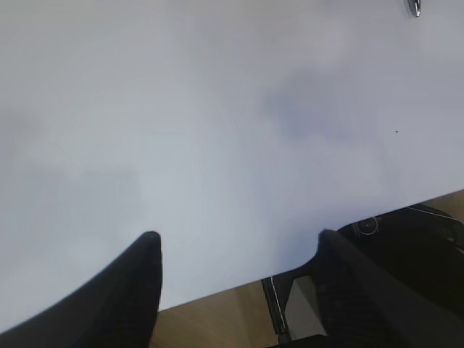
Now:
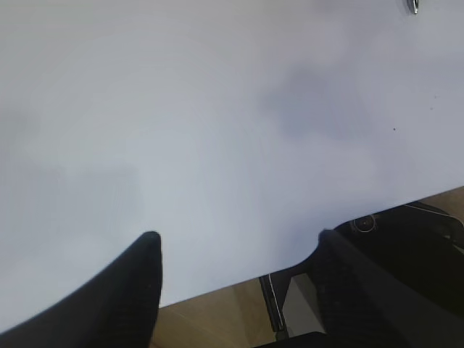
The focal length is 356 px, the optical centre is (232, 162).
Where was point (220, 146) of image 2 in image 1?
[222, 148]
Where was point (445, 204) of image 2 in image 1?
[447, 206]
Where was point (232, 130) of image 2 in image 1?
[233, 132]
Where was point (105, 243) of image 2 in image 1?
[106, 245]
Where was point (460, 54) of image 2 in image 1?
[462, 56]
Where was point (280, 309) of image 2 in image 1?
[283, 312]
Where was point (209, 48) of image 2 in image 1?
[210, 50]
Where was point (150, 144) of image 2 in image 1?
[152, 146]
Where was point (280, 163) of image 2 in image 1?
[281, 165]
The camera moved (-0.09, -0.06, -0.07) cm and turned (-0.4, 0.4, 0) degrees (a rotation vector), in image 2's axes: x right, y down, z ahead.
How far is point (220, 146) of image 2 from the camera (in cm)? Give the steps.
Match in image 1: (222, 148)
Lens distortion: small
Corrected for the turn = (222, 148) rotated by (0.4, -0.4, 0) degrees = (220, 146)
Disparity in x = 220 - 220 = 0 px, too small to triangulate
Estimated depth ≈ 34.5 cm
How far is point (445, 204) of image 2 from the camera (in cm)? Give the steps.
Match in image 1: (447, 206)
Lens distortion: small
Corrected for the turn = (447, 206) rotated by (0.4, -0.4, 0) degrees = (443, 203)
Disparity in x = 443 - 445 = -2 px, too small to triangulate
Estimated depth ≈ 112.7 cm
